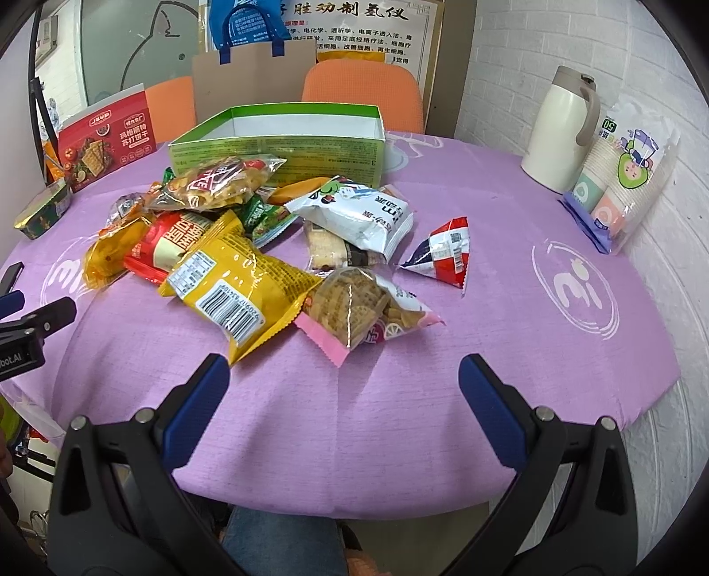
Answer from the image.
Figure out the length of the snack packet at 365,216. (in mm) 83
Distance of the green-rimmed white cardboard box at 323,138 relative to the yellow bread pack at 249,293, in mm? 193
